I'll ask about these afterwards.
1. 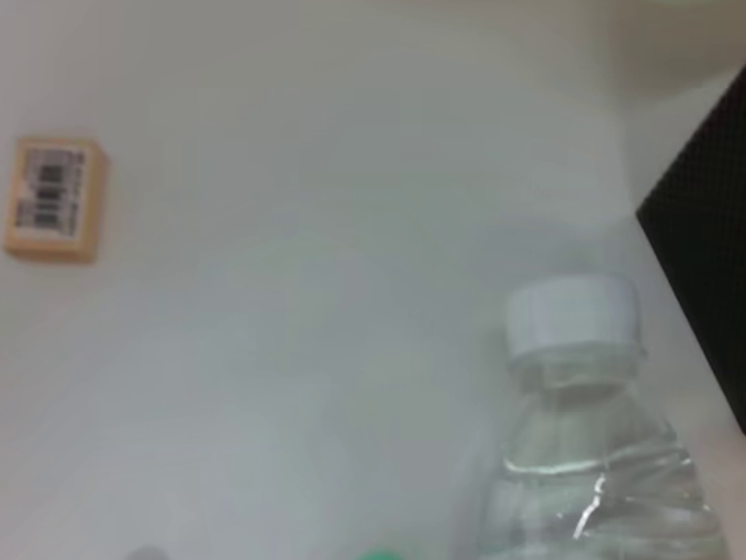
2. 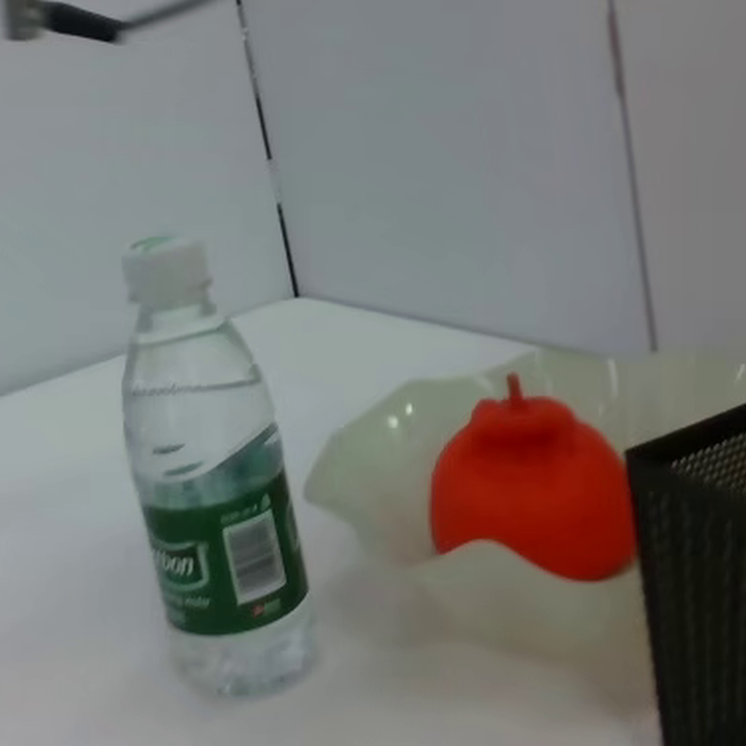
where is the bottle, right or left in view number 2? left
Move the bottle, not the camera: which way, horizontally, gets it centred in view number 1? left
